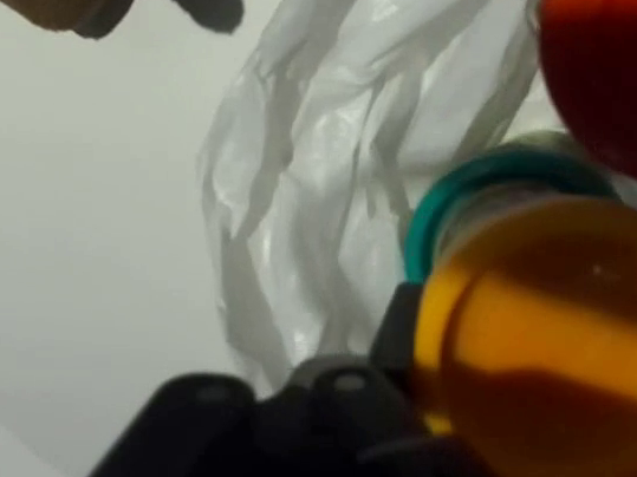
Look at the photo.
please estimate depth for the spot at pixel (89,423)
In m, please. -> 0.328 m
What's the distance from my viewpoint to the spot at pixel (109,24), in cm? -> 26.8 cm
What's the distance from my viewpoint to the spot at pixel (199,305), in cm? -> 29.3 cm
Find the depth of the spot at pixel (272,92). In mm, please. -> 205 mm
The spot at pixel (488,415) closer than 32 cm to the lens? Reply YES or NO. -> YES
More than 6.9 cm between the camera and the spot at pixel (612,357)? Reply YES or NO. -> YES
